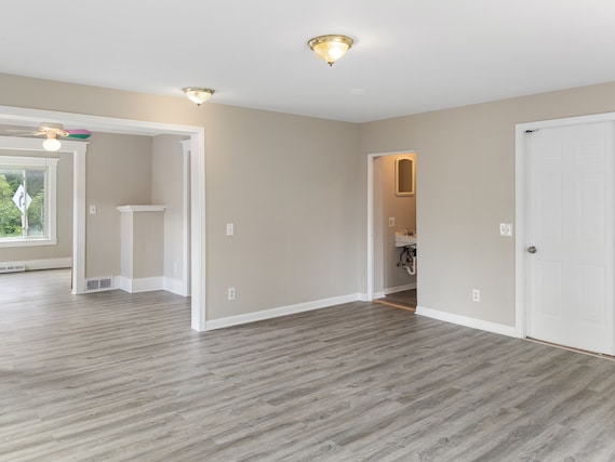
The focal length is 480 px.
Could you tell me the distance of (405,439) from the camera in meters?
2.80

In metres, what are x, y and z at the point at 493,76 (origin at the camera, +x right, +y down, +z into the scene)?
(1.54, -1.28, 4.02)

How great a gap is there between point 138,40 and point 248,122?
2.35 metres

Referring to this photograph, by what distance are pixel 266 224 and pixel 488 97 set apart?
271cm

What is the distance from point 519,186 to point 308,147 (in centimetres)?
246

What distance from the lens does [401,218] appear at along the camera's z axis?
23.6ft

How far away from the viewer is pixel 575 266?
14.8 feet

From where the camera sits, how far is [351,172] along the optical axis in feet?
21.2

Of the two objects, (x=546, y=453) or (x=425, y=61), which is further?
(x=425, y=61)

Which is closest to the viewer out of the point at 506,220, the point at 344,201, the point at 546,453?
the point at 546,453

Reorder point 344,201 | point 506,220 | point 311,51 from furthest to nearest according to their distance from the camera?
point 344,201, point 506,220, point 311,51

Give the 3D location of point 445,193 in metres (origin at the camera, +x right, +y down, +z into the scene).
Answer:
(1.57, -0.43, 5.50)

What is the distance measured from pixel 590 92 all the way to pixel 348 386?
3.31 m

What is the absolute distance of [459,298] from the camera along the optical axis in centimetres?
543

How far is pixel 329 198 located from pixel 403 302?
5.67 ft

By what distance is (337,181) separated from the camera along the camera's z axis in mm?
6312

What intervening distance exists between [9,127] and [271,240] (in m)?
4.63

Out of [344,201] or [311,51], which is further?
[344,201]

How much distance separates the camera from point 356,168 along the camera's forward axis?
6.52m

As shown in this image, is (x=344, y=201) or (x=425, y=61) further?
(x=344, y=201)

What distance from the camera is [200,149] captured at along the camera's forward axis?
197 inches

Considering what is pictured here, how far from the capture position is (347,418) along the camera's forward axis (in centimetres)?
307

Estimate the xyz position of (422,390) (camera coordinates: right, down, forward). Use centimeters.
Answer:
(84, 117, 355)
